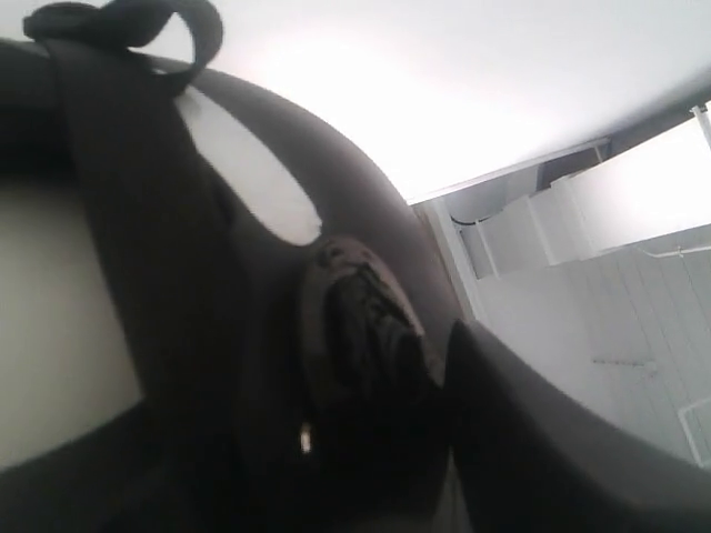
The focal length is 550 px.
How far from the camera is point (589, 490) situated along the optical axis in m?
0.059

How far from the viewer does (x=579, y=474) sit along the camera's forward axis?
63mm

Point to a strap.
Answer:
[122, 188]

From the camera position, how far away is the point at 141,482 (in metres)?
0.057
